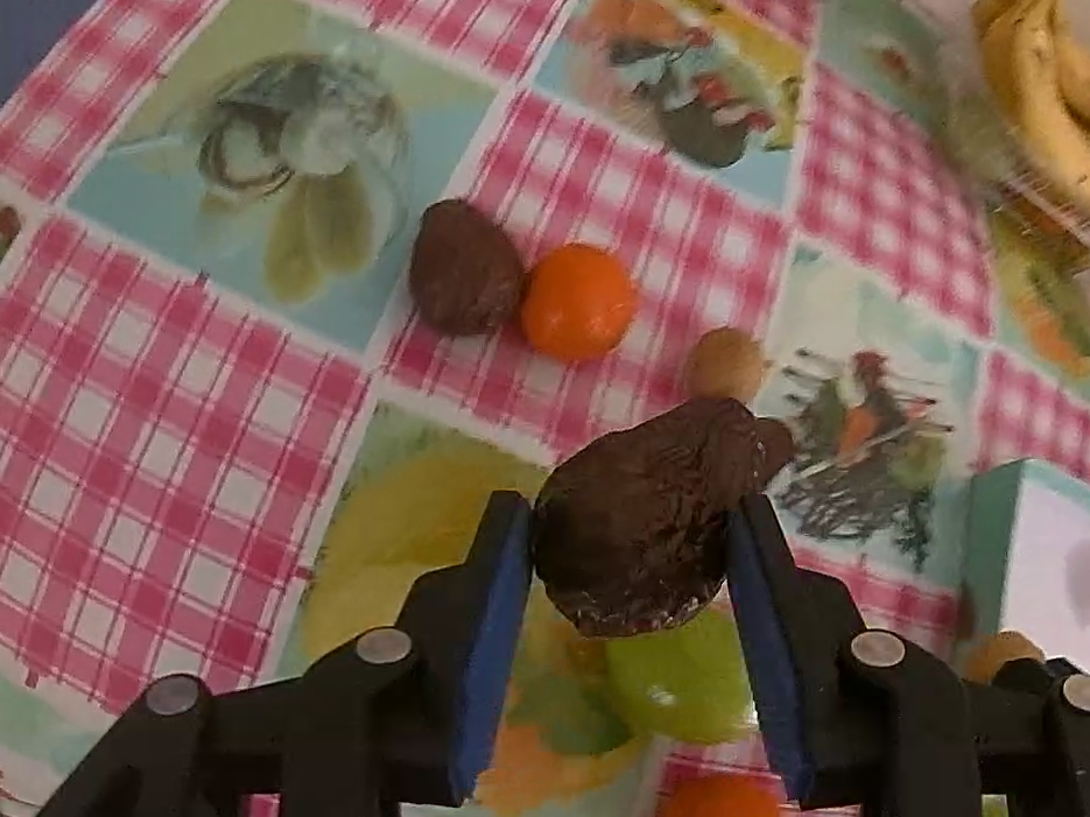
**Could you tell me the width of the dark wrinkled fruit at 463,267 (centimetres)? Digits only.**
3.3

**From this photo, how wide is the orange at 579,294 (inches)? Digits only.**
1.3

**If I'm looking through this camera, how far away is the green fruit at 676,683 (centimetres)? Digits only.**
17.2

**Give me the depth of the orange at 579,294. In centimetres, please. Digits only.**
20.6

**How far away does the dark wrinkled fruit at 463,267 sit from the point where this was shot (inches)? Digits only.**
7.7

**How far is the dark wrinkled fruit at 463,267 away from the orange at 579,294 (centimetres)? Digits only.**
3.4

